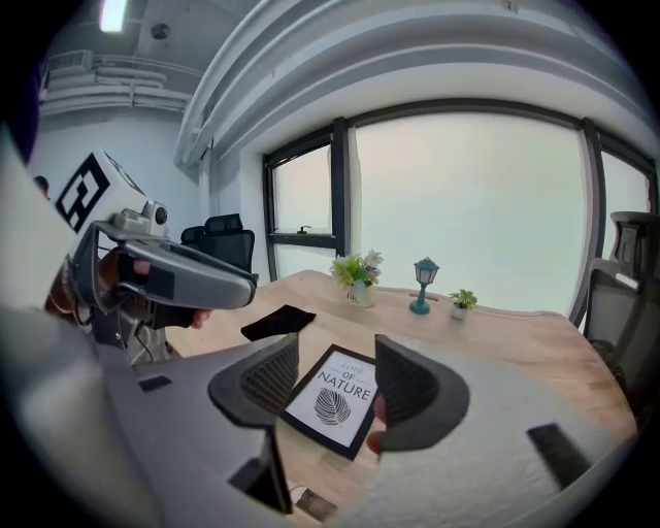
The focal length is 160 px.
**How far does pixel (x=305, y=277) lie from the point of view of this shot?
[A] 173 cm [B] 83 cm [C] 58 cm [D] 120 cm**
B

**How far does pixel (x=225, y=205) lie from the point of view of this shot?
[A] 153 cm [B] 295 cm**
A

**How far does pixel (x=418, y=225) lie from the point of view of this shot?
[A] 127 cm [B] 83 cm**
B

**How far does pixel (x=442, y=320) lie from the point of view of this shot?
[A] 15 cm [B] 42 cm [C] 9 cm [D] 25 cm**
B

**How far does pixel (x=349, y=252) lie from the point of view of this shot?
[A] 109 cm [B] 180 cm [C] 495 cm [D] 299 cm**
A

